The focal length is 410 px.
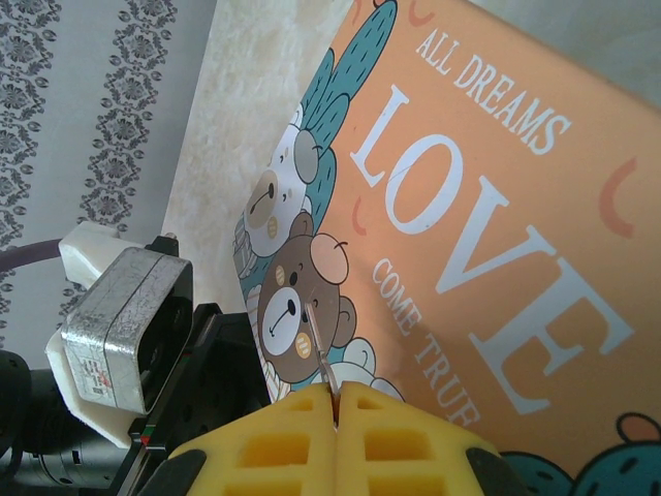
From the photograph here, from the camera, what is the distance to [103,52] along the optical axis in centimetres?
55.8

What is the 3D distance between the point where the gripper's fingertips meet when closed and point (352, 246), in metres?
0.044

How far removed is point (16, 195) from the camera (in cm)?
55.8

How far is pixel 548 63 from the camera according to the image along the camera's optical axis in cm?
7.8

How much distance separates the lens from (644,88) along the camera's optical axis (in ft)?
0.418

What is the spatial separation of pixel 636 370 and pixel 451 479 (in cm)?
3.2

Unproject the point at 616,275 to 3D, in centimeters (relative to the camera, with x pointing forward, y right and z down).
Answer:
(6.3, 4.5, 0.4)

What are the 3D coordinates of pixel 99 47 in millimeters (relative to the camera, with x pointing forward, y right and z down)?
(554, -319, -283)

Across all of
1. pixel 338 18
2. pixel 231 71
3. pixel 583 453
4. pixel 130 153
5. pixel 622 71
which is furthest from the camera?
pixel 130 153

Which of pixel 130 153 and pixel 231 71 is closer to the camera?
pixel 231 71

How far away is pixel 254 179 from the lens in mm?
358

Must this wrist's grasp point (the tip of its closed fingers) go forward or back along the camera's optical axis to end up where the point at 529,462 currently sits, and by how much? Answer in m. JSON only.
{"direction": "back", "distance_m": 0.023}

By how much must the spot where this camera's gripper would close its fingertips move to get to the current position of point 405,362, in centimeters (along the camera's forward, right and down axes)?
(0.2, 1.7, -1.0)

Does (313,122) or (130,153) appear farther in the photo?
(130,153)

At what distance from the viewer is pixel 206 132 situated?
0.493m

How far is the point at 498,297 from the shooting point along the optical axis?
0.258ft

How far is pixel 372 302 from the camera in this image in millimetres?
107

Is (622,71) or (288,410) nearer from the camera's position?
(288,410)

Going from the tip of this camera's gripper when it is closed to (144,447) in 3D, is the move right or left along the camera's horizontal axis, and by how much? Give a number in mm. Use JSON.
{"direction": "left", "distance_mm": 71}

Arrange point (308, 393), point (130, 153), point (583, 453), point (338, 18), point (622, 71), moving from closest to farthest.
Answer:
1. point (583, 453)
2. point (308, 393)
3. point (622, 71)
4. point (338, 18)
5. point (130, 153)

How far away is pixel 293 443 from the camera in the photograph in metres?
0.071

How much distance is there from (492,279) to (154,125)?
65.0cm

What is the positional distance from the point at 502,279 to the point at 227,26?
20.56 inches

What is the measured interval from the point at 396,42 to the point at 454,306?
0.249 ft

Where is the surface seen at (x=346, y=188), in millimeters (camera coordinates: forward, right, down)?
(123, 5, -19)

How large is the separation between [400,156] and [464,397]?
0.060 metres

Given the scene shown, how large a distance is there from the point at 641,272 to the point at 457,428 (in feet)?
0.126
